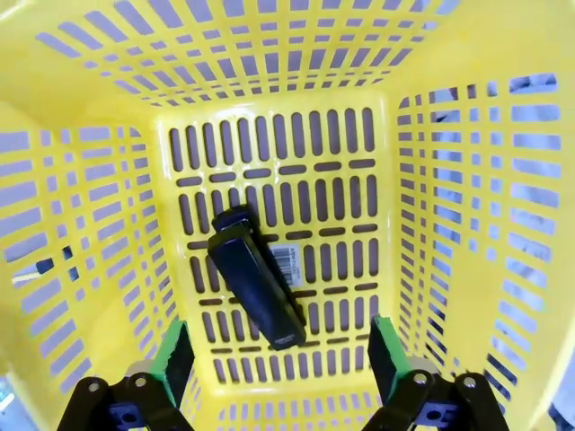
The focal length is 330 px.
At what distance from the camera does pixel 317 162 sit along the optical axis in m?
0.250

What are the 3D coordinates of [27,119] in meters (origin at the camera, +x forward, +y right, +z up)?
(0.111, -0.121, 0.048)

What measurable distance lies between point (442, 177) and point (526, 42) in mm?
103

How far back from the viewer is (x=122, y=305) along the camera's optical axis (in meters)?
0.186

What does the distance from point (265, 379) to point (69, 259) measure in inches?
8.95

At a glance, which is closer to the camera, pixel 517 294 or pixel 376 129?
pixel 517 294

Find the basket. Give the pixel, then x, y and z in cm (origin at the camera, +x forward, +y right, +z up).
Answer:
[467,224], at (16.5, 10.1, -0.1)

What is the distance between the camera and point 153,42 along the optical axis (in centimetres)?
11.6

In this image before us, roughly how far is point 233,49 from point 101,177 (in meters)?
0.108

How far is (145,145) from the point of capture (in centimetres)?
22.7

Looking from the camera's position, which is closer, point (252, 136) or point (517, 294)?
point (517, 294)

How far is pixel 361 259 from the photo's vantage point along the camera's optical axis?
0.892ft

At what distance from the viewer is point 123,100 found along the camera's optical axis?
0.176 meters

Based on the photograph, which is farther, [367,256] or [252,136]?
[367,256]

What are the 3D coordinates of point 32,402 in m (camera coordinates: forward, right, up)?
(0.097, -0.114, -0.080)

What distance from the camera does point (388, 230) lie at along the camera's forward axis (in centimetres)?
26.5

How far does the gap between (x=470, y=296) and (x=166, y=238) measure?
22.7 cm

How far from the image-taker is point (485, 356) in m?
0.152
